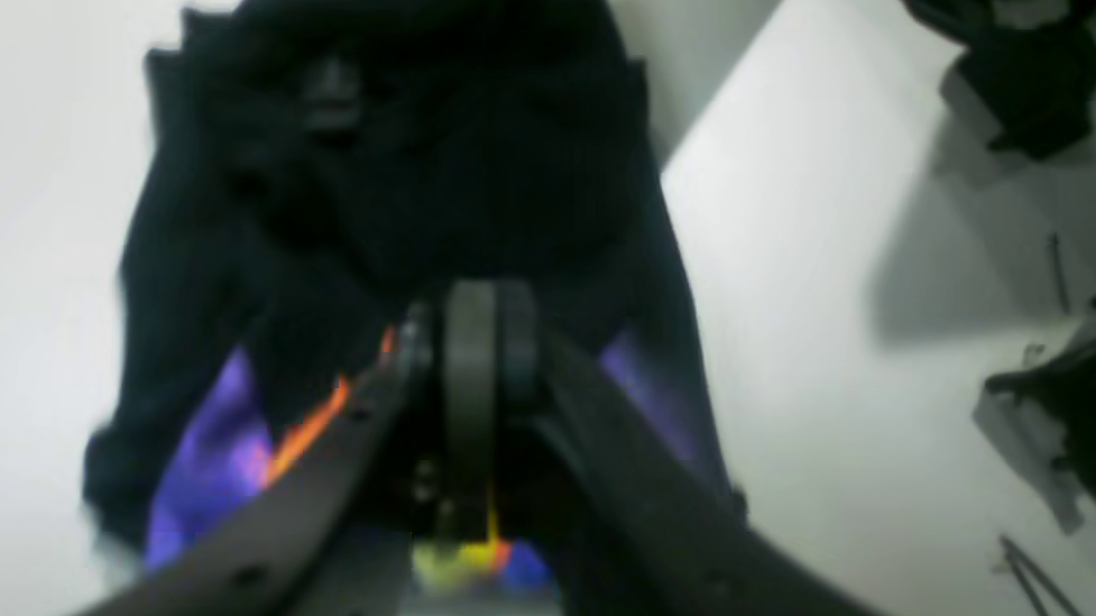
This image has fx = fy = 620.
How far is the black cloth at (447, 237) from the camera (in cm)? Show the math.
Physical size ≈ 22.6 cm
Endpoints: (121, 267), (666, 217)
Size in pixels = √((666 − 121)² + (267 − 217)²) = 547 px
Distance = focal length × physical size / size in pixels = 620 × 22.6 / 547 = 25.6 cm
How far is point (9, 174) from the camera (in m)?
0.26
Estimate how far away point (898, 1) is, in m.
0.30
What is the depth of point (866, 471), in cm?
27.1
